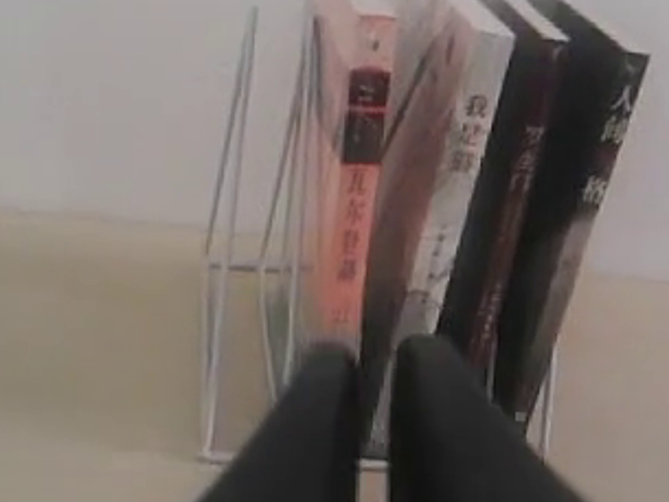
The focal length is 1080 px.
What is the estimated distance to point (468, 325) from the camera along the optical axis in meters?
0.48

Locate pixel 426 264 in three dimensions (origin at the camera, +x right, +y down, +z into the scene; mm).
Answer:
(40, 6, 464)

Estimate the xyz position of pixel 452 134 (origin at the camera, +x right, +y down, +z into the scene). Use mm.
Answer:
(48, -47, 436)

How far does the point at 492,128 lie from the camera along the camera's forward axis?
44.4cm

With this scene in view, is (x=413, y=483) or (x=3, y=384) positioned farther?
(x=3, y=384)

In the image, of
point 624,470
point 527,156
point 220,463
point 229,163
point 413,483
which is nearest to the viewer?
point 413,483

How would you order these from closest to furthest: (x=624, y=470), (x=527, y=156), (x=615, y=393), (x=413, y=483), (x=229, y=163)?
(x=413, y=483), (x=527, y=156), (x=624, y=470), (x=615, y=393), (x=229, y=163)

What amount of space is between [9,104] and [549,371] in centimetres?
36.5

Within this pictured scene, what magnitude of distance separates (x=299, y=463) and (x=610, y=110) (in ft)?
1.25

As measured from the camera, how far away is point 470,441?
0.09 metres

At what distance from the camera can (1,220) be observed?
2.220 feet

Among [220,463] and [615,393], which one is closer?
[220,463]

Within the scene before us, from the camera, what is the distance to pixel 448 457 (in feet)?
0.29

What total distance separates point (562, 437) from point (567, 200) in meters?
0.15

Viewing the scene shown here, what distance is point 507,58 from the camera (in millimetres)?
424

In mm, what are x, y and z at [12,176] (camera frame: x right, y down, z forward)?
(-201, -47, 682)

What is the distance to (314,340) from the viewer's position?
488 millimetres

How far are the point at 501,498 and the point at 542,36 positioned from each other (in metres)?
0.37

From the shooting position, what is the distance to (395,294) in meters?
0.48

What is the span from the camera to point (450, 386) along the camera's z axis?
0.340 ft

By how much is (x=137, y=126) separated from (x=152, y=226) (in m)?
0.07

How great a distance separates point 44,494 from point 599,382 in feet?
1.01
